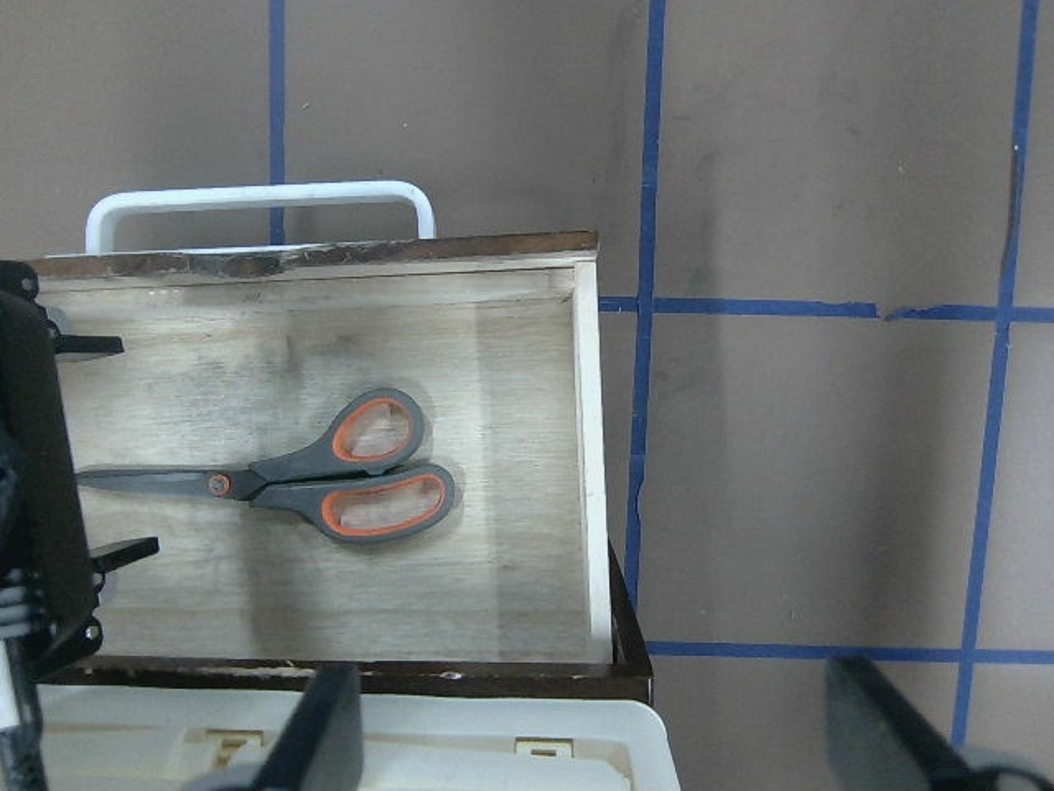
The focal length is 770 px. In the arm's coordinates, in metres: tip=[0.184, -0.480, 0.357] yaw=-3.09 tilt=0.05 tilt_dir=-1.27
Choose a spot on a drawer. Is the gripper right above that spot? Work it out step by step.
Drawer: pixel (585, 462)
Where the gripper would land: (560, 477)
Error right in the picture ≈ 0.011 m
Error up in the picture ≈ 0.014 m
Picture right, in the arm's axes = (cos(yaw), sin(yaw)) = (cos(-3.09), sin(-3.09)) = (-0.999, -0.052)
Picture up, in the arm's axes = (-sin(yaw), cos(yaw)) = (0.052, -0.999)
Move = error right × picture right + error up × picture up = 0.011 × (-0.999, -0.052) + 0.014 × (0.052, -0.999) = (-0.010, -0.015) m
Target = tip + move = (0.184, -0.480) + (-0.010, -0.015) = (0.174, -0.495) m
Distance to move = √((-0.010)² + (-0.015)²) = 0.018 m
Lined up (within 0.02 m)? 0.018 < 0.02, so yes
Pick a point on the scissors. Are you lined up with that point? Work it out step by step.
Scissors: pixel (315, 488)
Where the gripper would land: (560, 477)
Error right in the picture ≈ -0.127 m
Error up in the picture ≈ -0.002 m
Picture right, in the arm's axes = (cos(yaw), sin(yaw)) = (cos(-3.09), sin(-3.09)) = (-0.999, -0.052)
Picture up, in the arm's axes = (-sin(yaw), cos(yaw)) = (0.052, -0.999)
Move = error right × picture right + error up × picture up = -0.127 × (-0.999, -0.052) + (-0.002) × (0.052, -0.999) = (0.127, 0.009) m
Target = tip + move = (0.184, -0.480) + (0.127, 0.009) = (0.311, -0.471) m
Distance to move = √(0.127² + 0.009²) = 0.127 m
Lined up (within 0.02 m)? 0.127 ≥ 0.02, so no
